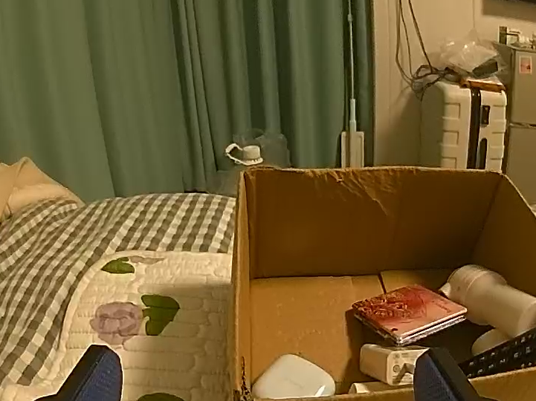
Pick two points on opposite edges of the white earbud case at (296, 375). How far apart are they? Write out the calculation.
True size ~ 4.7 cm
Opposite edges: (259, 377), (329, 374)
Size in pixels = sqrt((329 - 259)**2 + (377 - 374)**2) = 70 px
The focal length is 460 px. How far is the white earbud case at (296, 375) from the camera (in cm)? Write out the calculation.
Distance = focal length * true size / size in pixels = 460 * 4.7 / 70 = 30.9 cm
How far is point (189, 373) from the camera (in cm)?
31.9
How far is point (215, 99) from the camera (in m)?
2.14
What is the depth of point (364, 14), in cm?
184.0
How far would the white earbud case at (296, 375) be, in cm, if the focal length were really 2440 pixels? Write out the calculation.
Distance = focal length * true size / size in pixels = 2440 * 4.7 / 70 = 163.8 cm
